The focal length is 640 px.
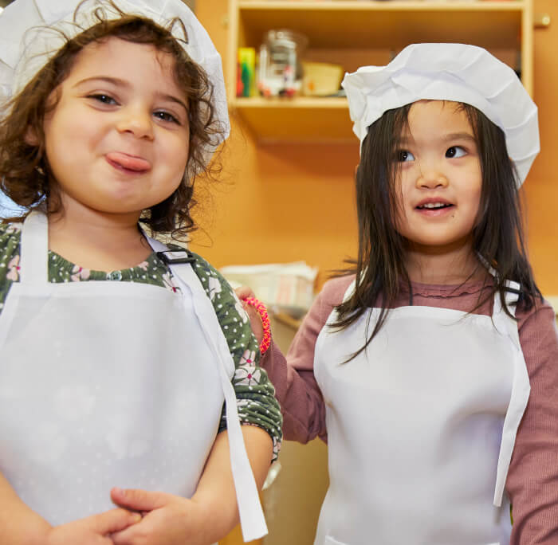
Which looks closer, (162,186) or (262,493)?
(162,186)

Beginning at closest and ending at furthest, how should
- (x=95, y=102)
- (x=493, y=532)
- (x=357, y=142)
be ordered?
(x=95, y=102), (x=493, y=532), (x=357, y=142)

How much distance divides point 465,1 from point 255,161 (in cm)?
77

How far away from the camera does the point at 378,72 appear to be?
3.04ft

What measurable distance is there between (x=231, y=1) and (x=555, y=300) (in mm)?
1295

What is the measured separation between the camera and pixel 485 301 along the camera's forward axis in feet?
3.00

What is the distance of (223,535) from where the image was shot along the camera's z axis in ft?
2.07

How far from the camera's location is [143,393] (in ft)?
2.01

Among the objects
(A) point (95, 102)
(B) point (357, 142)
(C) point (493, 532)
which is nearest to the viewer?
(A) point (95, 102)

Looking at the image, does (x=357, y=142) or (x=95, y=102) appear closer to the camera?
(x=95, y=102)

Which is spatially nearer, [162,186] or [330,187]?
[162,186]

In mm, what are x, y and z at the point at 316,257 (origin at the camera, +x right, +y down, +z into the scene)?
(121, -47, 2049)

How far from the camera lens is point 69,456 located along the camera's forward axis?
0.57 meters

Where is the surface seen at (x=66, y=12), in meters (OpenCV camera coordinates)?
(-0.22, -0.27, 0.67)

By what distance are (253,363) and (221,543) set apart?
0.20 meters

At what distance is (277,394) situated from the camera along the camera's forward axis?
903mm

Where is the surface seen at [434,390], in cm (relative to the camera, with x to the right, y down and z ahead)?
(21, 16, 86)

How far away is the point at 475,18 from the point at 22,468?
5.57 ft

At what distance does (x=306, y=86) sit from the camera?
72.9 inches

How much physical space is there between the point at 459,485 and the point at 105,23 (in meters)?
0.70

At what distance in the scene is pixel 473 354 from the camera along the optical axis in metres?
0.87

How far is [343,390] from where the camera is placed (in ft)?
2.96

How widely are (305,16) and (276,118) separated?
293 mm
